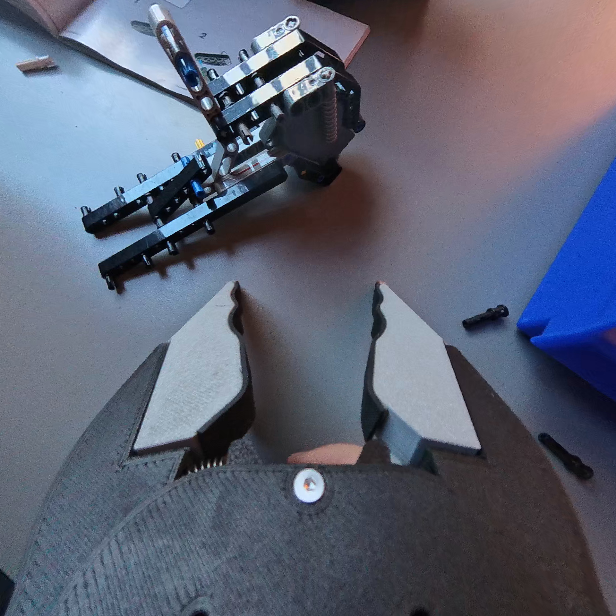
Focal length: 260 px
> Which would the camera see as farther away: the surface at [270, 257] or the surface at [560, 135]?
The surface at [560, 135].
> Which is at a greater distance from the camera, the surface at [610, 72] or the surface at [66, 158]?
The surface at [610, 72].
> Tell me the distance between the surface at [610, 72] and the surface at [492, 2]. In cm, please. No need to be exact.
11 cm.
> Calculate the distance from the surface at [303, 109] to the surface at [270, 257]. In cm, please. No need to be exact.
7 cm.
> What is the direct line distance between the surface at [54, 279] and the surface at [66, 158] (cm)? No need to be exact.
8 cm.
